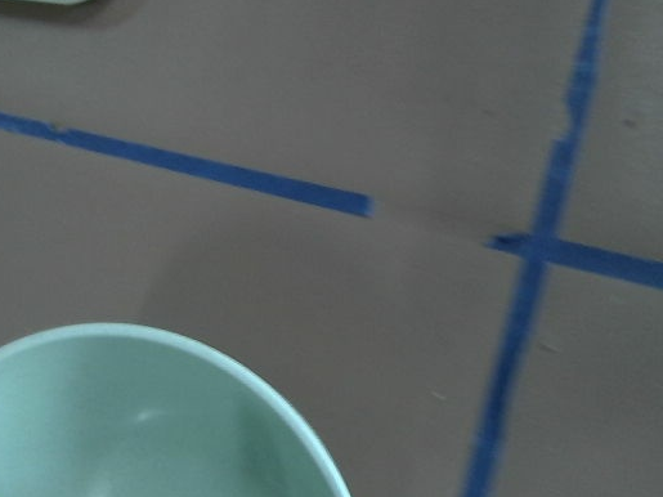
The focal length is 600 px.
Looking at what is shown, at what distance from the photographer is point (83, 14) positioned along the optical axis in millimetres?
352

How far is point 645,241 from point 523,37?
0.10 meters

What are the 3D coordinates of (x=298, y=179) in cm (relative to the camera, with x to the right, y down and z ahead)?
(-1.6, -3.2, 28.0)

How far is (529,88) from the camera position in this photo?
0.26 meters

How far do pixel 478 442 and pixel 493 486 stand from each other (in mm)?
16

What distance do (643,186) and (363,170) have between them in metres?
0.11

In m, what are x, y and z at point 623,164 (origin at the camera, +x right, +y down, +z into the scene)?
(0.114, -0.033, 0.237)

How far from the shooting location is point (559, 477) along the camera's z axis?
217 millimetres

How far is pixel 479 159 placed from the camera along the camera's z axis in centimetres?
25.6

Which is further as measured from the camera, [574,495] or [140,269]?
[140,269]

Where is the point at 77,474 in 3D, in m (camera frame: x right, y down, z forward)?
(-0.084, 0.075, 0.192)

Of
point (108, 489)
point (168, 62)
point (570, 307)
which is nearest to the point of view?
point (108, 489)

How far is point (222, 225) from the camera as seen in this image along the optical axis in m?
0.29

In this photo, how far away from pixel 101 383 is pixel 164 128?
169 millimetres

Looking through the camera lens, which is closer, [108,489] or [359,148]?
[108,489]

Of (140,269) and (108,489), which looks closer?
(108,489)

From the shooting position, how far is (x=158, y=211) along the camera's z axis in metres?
0.30

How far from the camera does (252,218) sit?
282 mm

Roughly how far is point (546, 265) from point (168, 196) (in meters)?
0.18

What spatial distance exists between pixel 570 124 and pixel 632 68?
0.03 metres

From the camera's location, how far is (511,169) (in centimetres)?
25.0

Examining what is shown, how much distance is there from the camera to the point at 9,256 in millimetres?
324

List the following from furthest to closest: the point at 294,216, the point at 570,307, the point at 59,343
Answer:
the point at 294,216 → the point at 570,307 → the point at 59,343
